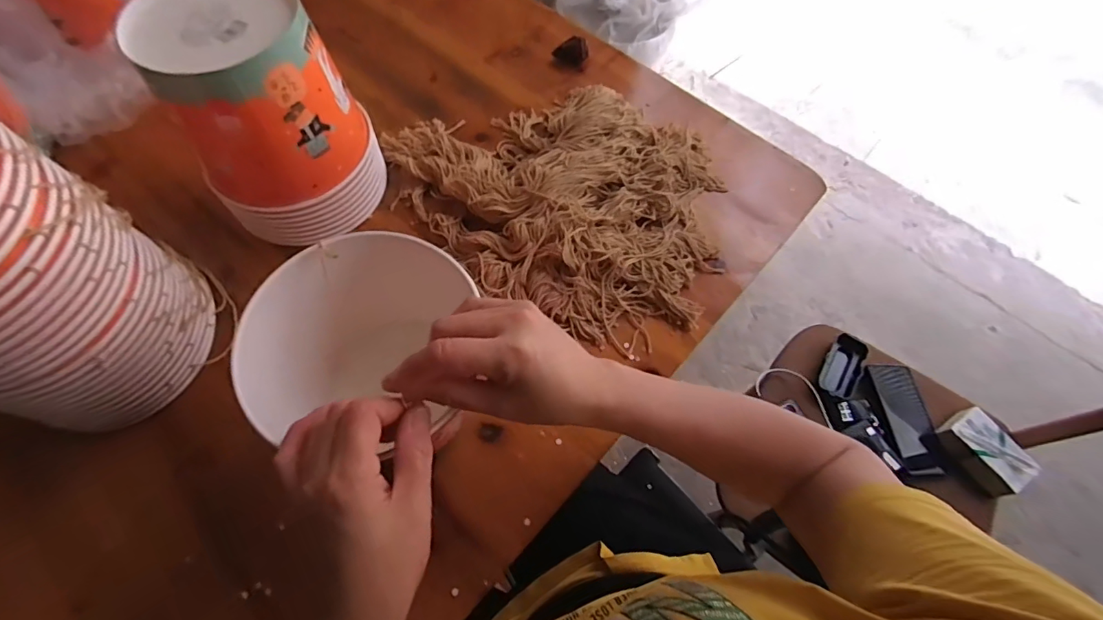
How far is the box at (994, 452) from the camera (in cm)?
72.3
